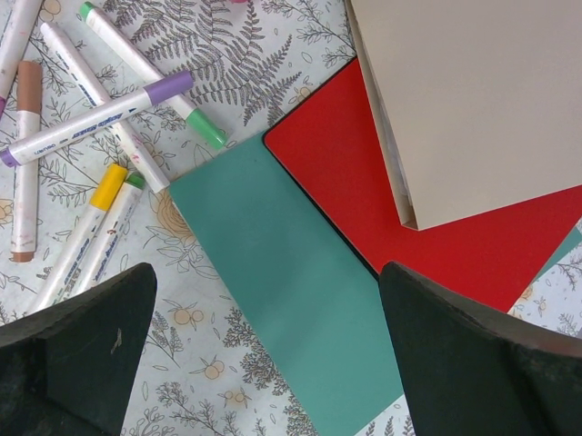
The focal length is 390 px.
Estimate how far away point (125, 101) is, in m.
0.24
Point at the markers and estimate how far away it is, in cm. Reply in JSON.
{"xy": [89, 119], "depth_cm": 23.6}
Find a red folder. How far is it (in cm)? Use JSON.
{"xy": [389, 201], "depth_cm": 30.1}
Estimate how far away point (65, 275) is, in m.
0.25
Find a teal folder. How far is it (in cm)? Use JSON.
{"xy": [289, 263], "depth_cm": 29.4}
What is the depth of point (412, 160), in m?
0.28
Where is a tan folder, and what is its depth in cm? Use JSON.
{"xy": [508, 101], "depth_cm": 30.9}
